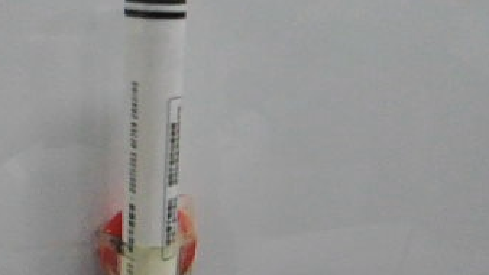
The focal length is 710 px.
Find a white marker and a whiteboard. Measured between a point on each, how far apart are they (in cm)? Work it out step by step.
White marker: at (155, 7), depth ≈ 17.0 cm
Whiteboard: at (428, 146), depth ≈ 24.1 cm
Gap across the image ≈ 9.0 cm
Depth gap = 24.1 − 17.0 = 7.1 cm
Distance = √(gap across the image² + depth gap²) = √(9.0² + 7.1²) = 11.5 cm
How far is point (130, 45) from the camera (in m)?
0.174
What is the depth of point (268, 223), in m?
0.230
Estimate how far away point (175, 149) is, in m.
0.185
